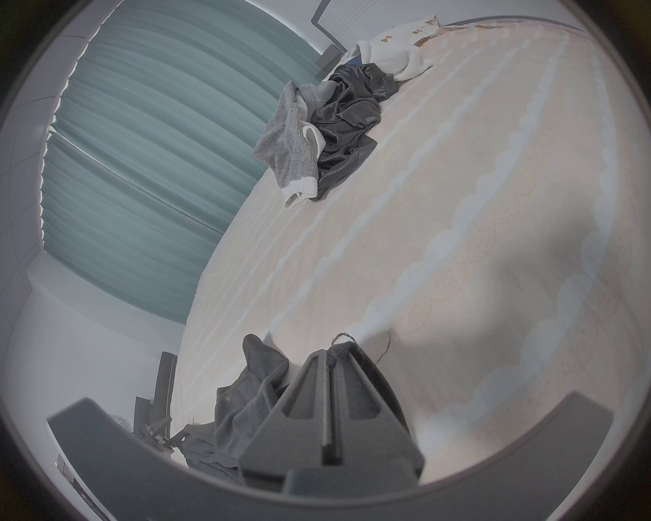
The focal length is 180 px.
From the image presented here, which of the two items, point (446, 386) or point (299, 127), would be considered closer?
point (446, 386)

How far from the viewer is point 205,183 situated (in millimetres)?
1224

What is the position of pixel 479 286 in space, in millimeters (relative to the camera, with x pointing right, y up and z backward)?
(82, -14, -75)

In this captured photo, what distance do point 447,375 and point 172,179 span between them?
1827mm

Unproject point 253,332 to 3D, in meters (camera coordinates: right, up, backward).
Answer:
(-0.102, -0.103, -0.228)

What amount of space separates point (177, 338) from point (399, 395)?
282.9 cm

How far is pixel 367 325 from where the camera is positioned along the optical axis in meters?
0.115

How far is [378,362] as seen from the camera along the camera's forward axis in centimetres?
9.7

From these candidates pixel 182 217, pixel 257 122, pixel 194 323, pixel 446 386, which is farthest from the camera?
pixel 182 217

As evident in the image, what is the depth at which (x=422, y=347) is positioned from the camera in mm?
84

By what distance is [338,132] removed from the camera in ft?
0.749

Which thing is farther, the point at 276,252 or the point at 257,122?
the point at 257,122

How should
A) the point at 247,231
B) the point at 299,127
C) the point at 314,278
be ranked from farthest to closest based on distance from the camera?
the point at 247,231
the point at 299,127
the point at 314,278

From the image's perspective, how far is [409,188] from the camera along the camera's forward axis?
13.8cm

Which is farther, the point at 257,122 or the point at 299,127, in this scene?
the point at 257,122

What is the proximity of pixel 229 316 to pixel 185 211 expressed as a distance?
1516 millimetres

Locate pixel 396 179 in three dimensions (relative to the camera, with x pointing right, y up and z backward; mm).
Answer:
(69, 77, -153)

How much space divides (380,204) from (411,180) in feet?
0.117

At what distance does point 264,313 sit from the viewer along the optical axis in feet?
0.739

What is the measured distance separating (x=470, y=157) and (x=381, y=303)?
136 mm

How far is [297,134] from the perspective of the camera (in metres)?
0.210

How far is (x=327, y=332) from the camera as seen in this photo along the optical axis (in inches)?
5.41

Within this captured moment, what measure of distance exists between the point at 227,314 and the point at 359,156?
388 mm
